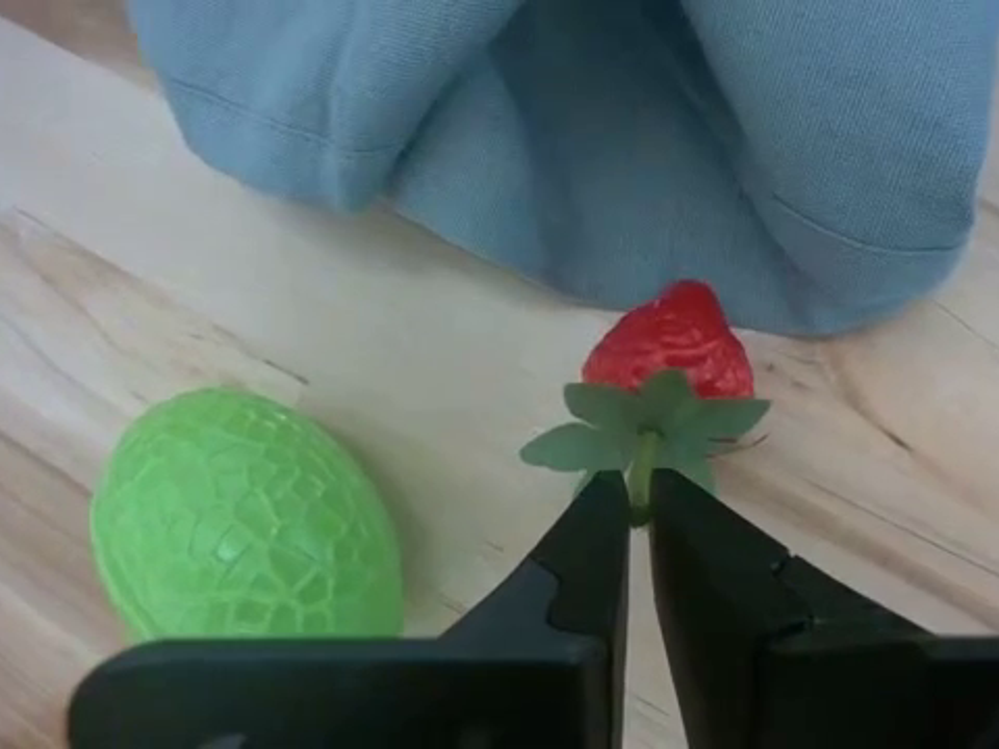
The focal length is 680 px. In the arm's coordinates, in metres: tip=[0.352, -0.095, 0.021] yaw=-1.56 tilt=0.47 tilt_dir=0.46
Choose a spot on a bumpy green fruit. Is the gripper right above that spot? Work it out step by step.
Bumpy green fruit: at (248, 523)
Where the gripper would land: (658, 477)
Gap right in the image ≈ -0.065 m
Gap up in the image ≈ -0.005 m
Image right, in the arm's axes = (cos(yaw), sin(yaw)) = (cos(-1.56), sin(-1.56)) = (0.011, -1.000)
Image up, in the arm's axes = (-sin(yaw), cos(yaw)) = (1.000, 0.011)
Move = gap right × image right + gap up × image up = -0.065 × (0.011, -1.000) + (-0.005) × (1.000, 0.011) = (-0.006, 0.065) m
Target = tip + move = (0.352, -0.095) + (-0.006, 0.065) = (0.346, -0.030) m
Distance to move = √((-0.006)² + 0.065²) = 0.065 m
Lined up (within 0.02 m)? 0.065 ≥ 0.02, so no
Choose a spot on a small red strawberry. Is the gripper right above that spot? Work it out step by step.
Small red strawberry: at (673, 338)
Where the gripper would land: (658, 477)
Gap right in the image ≈ 0.005 m
Gap up in the image ≈ 0.027 m
Image right, in the arm's axes = (cos(yaw), sin(yaw)) = (cos(-1.56), sin(-1.56)) = (0.011, -1.000)
Image up, in the arm's axes = (-sin(yaw), cos(yaw)) = (1.000, 0.011)
Move = gap right × image right + gap up × image up = 0.005 × (0.011, -1.000) + 0.027 × (1.000, 0.011) = (0.027, -0.005) m
Target = tip + move = (0.352, -0.095) + (0.027, -0.005) = (0.379, -0.100) m
Distance to move = √(0.027² + (-0.005)²) = 0.027 m
Lined up (within 0.02 m)? 0.027 ≥ 0.02, so no
